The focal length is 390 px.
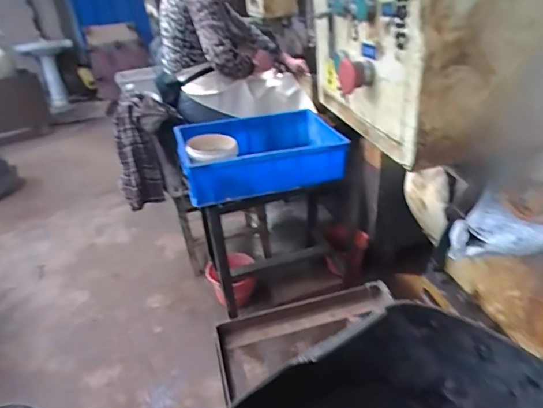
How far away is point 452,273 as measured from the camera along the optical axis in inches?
29.16

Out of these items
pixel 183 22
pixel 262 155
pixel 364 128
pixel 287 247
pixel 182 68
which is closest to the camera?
pixel 364 128

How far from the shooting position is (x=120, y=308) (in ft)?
5.877

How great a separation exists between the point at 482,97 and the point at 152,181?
4.680ft

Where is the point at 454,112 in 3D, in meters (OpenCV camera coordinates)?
(0.184, -0.091, 0.387)

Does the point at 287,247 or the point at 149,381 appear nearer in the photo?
the point at 149,381

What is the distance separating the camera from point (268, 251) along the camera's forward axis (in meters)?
2.096

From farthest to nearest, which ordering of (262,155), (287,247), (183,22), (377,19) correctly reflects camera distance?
(287,247), (183,22), (262,155), (377,19)

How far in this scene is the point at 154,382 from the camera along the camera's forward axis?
145.6 cm

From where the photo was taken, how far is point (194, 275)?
6.545ft

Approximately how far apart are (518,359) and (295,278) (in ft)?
4.041

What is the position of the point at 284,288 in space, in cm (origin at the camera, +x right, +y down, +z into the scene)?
(5.9, 37.5, 170.7)

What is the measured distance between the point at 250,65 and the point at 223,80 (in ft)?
0.450

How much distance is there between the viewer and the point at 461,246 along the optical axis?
49.5cm

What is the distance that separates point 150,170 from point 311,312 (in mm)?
1036

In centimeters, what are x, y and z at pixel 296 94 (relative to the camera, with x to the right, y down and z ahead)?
(10.5, -45.4, 160.0)

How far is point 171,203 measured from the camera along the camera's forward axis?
7.818 feet

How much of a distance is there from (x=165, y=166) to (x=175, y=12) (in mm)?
617

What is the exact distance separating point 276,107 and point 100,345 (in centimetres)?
128.1

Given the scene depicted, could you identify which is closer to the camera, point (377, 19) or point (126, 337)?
point (377, 19)

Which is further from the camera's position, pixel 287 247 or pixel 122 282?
pixel 287 247

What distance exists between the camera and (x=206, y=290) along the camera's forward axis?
1.944 m

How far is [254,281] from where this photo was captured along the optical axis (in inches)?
65.96
